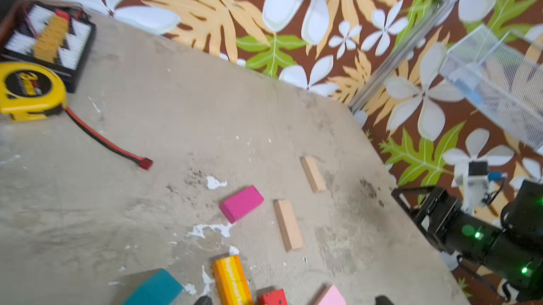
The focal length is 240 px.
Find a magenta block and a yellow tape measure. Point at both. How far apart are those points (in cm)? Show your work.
Magenta block: pixel (236, 207), depth ≈ 32.2 cm
Yellow tape measure: pixel (26, 87), depth ≈ 24.6 cm
Offset in the image plane ≈ 23.5 cm
Depth offset = 32.2 - 24.6 = 7.6 cm
Distance = √(offset in the image plane² + depth offset²) = √(23.5² + 7.6²) = 24.7 cm
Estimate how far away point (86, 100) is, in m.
0.304
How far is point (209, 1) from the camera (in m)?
0.488
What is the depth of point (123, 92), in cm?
34.4
